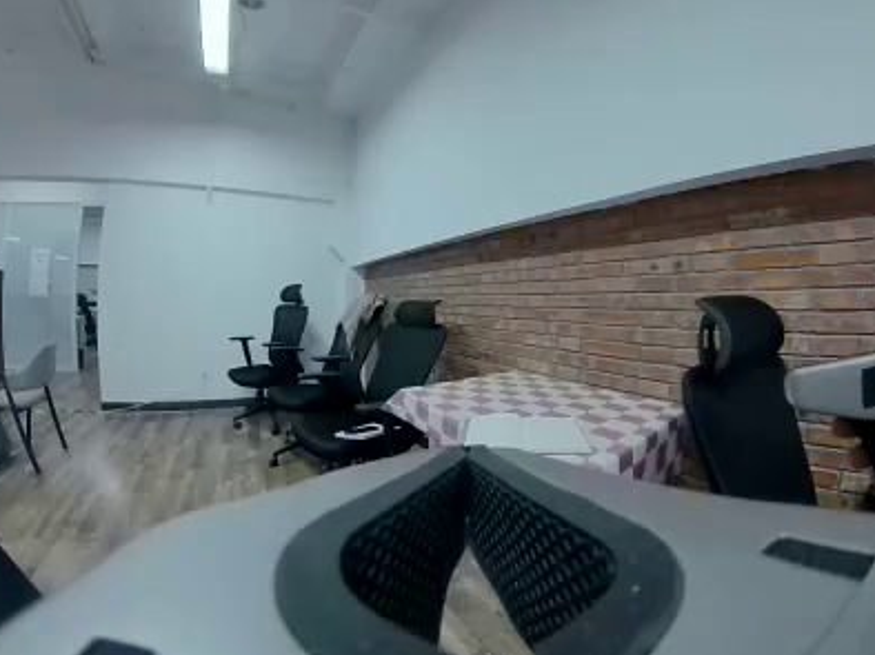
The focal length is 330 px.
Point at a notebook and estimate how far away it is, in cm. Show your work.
Pixel: (516, 431)
Opposite edges: (469, 429), (585, 438)
Size in the image = sqrt((585 - 469)**2 + (438 - 429)**2) = 116 px
Physical size ~ 29.1 cm
Depth = focal length * physical size / size in the image = 330 * 29.1 / 116 = 82.8 cm
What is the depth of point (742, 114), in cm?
68.8
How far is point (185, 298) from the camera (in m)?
2.580
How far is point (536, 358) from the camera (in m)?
1.472
